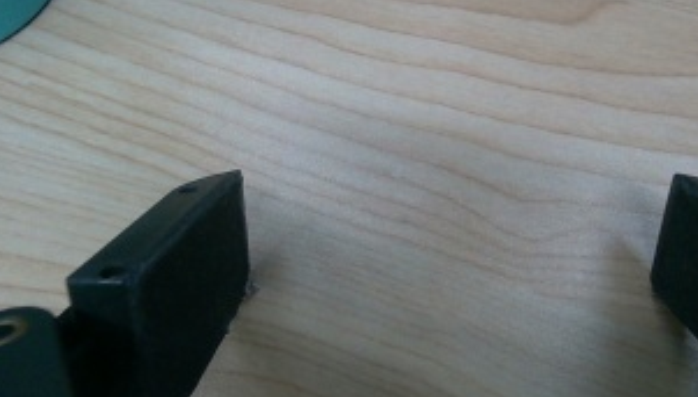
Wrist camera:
What's the camera's distance to pixel (124,24)? That's 139 mm.
how far pixel (606,1) from pixel (349,247) It comes to 96 mm.
Report the point-to-point distance between pixel (226,231) and pixel (124,24). Looks like 86 mm.
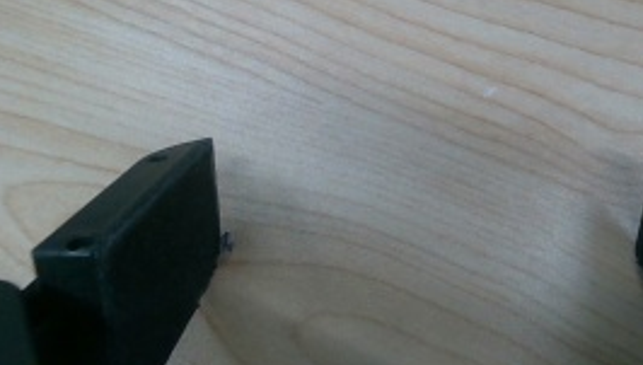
What's the camera's distance to pixel (187,114)? That's 119 mm.
how far pixel (80,114) from pixel (421,3) It comes to 83 mm.
Report the point-to-point distance between pixel (511,49) and pixel (358,259). Looks like 61 mm.
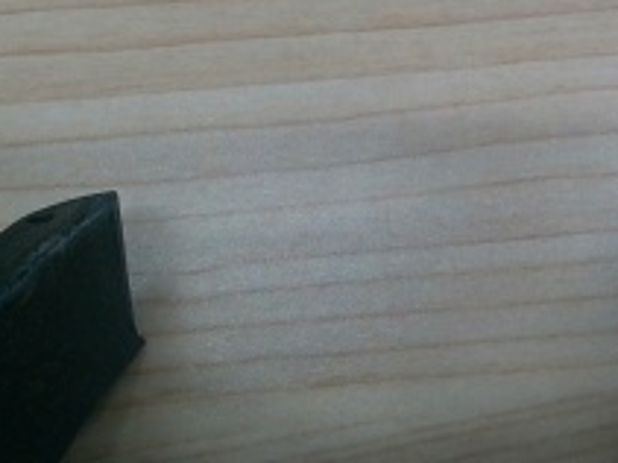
What's the camera's distance to pixel (502,244)? That's 103 mm.
how far pixel (557,124) from pixel (502,244) It comes to 26 mm.
Report the point-to-point distance between pixel (65,399) and pixel (446,33). Looks like 90 mm.
